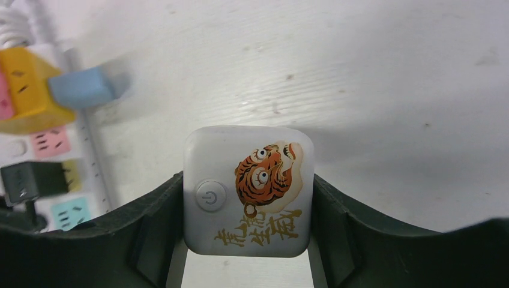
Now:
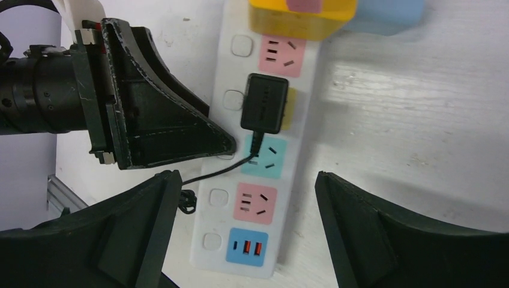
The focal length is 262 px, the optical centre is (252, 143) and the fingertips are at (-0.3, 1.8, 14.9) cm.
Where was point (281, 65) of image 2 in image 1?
[53, 148]
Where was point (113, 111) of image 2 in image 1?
out of view
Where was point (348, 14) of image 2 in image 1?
[41, 108]
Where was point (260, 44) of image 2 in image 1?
[30, 141]
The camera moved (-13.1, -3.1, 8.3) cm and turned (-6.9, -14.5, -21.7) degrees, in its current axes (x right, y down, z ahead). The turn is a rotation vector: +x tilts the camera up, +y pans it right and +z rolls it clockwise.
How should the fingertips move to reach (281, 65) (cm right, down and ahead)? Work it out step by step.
In image 1: (53, 148)
Lens distortion: small
Corrected for the turn = (53, 148) rotated by (6.9, 14.5, 21.7) degrees = (154, 64)
Shift in x = 154 - 281 = -127 px
Pixels from centre = 154 - 252 = -98 px
Depth = (focal length * move right - pixels from centre * move ahead) / shift = (262 * (-13.1) - (-98) * 8.3) / (-127) = (-3432.2 - (-813.4)) / (-127) = -2618.8 / (-127) = 20.6 cm
Right of the camera = (x - centre x) * depth / focal length = (281 - 252) * 20.6 / 262 = 2.3 cm
Down from the camera = (y - centre y) * depth / focal length = (65 - 143) * 20.6 / 262 = -6.1 cm
From the fingertips = (right, down, depth) - fingertips = (2.3, -6.1, 20.6) - (-0.3, 1.8, 14.9) = (2.6, -7.9, 5.7) cm
Would the fingertips close on that exact spot? no
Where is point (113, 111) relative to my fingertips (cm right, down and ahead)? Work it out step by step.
In image 1: out of view, so can't triangulate
Estimated depth ~ 17.1 cm
Right of the camera = (x - centre x) * depth / focal length = (113 - 252) * 17.1 / 262 = -9.1 cm
Down from the camera = (y - centre y) * depth / focal length = (111 - 143) * 17.1 / 262 = -2.1 cm
From the fingertips = (right, down, depth) - fingertips = (-9.1, -2.1, 17.1) - (-0.3, 1.8, 14.9) = (-8.8, -3.9, 2.2) cm
Would the fingertips close on that exact spot? no
